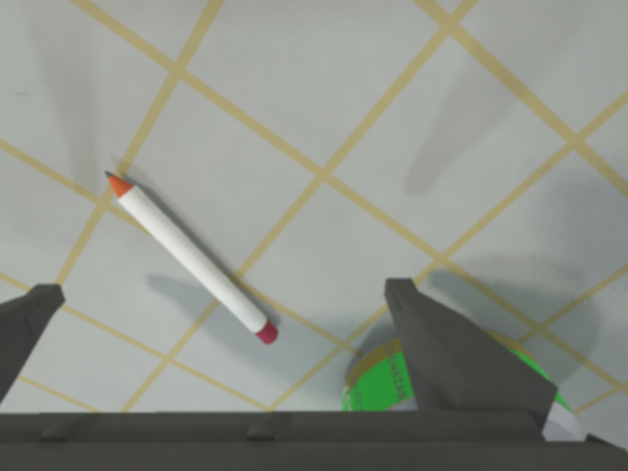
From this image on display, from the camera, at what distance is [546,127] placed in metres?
0.114

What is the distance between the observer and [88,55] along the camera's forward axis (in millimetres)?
95

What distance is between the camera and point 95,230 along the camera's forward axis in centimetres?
12.6

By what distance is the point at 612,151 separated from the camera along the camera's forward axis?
0.390 feet

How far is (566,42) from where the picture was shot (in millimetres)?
101

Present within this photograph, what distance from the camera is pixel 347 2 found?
9.2cm

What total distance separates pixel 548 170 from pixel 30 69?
0.539 ft

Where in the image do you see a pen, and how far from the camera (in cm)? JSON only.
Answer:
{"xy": [191, 257], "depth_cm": 12.5}

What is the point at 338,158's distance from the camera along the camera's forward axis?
11.6 cm

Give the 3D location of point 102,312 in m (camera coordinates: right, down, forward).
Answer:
(-0.089, 0.031, 0.146)

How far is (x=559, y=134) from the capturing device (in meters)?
0.115

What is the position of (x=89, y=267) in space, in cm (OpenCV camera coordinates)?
(-8.8, 1.2, 13.4)
